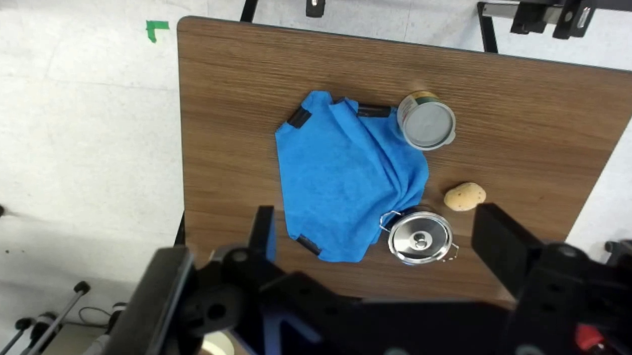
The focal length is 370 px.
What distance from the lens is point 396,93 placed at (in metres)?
0.53

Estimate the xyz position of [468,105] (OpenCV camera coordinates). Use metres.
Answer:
(0.220, -0.104, 0.532)

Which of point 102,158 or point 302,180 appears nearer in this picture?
point 302,180

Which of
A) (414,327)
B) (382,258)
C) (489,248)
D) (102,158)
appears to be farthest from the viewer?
(102,158)

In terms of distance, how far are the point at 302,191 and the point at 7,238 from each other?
1749 millimetres

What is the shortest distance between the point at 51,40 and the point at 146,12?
1.171ft

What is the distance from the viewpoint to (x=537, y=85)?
0.51 metres

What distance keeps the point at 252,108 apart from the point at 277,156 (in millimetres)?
85

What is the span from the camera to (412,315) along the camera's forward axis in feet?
0.30

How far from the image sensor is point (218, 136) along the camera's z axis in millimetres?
581

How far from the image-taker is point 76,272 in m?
1.74

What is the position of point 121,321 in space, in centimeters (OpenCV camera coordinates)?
(-4.6, 3.4, 8.7)

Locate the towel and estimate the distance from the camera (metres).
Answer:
(344, 182), 0.595 metres

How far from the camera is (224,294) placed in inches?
4.33

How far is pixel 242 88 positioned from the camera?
0.54m

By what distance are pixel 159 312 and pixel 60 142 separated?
164.4 cm

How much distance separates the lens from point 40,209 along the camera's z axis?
157.7 centimetres

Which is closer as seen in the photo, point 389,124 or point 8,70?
point 389,124
